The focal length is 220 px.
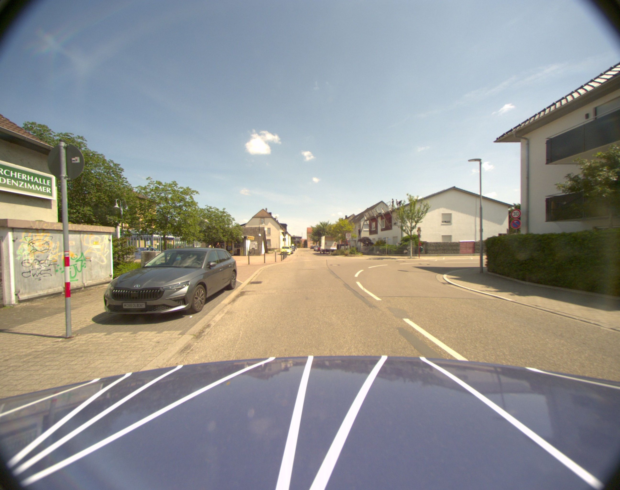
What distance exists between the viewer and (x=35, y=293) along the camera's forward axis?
228 inches

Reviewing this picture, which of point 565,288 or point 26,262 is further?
point 565,288

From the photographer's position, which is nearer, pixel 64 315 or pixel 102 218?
pixel 64 315

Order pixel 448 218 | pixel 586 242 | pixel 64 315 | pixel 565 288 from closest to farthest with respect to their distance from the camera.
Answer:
pixel 64 315, pixel 586 242, pixel 565 288, pixel 448 218

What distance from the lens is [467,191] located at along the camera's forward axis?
2817 centimetres

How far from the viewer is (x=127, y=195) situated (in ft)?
55.3

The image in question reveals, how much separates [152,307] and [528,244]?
12.0 metres

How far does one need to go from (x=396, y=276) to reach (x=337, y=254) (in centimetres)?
1943

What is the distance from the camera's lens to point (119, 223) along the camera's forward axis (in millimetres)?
16633

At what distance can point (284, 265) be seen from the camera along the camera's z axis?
16395 mm

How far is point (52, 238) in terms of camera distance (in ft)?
20.3

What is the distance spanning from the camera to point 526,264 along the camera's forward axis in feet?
27.2

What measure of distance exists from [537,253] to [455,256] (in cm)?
1872

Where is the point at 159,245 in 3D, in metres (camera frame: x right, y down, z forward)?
(-18.08, -0.21, 25.92)

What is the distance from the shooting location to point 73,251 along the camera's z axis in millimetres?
6786

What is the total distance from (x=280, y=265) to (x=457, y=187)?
2576 cm

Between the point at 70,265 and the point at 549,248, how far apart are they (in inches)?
617

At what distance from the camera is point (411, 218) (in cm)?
2273

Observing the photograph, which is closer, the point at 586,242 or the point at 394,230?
the point at 586,242

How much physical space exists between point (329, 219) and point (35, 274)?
60741mm

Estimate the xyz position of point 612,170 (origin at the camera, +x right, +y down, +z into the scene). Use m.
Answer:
(9.40, -2.38, 6.79)

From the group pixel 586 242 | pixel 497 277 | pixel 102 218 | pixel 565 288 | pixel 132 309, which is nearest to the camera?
pixel 132 309

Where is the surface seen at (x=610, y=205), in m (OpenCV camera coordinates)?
(8.87, -1.25, 6.45)
